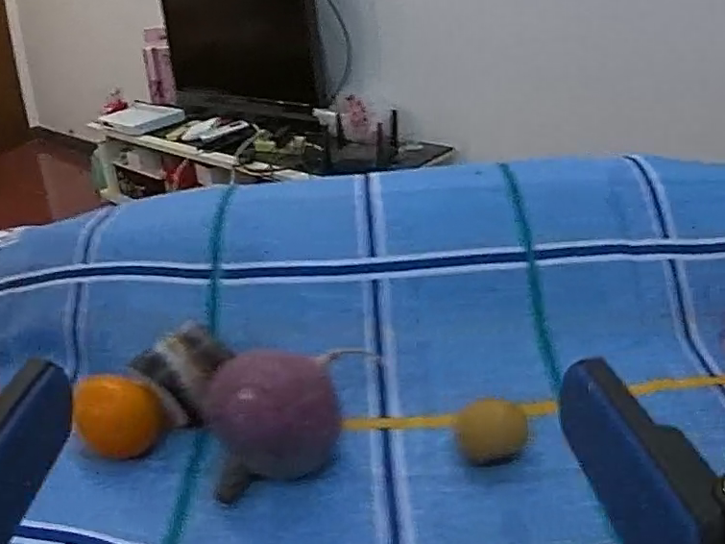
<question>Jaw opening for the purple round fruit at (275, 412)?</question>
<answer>About 5 cm across.</answer>
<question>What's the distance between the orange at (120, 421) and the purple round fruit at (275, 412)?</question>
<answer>That's roughly 7 cm.</answer>
